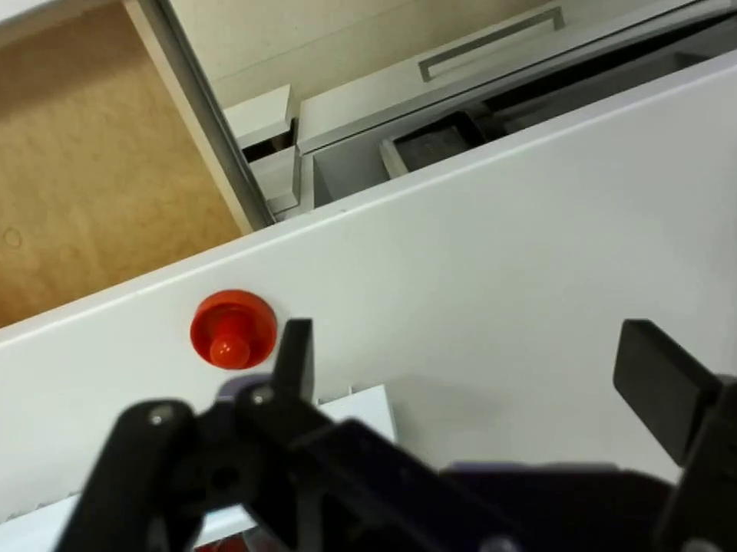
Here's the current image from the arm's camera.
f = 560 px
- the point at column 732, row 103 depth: 45.4 cm
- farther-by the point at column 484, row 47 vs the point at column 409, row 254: 50.3 cm
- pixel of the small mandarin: Not in this picture
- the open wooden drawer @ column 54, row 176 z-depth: 57.3 cm
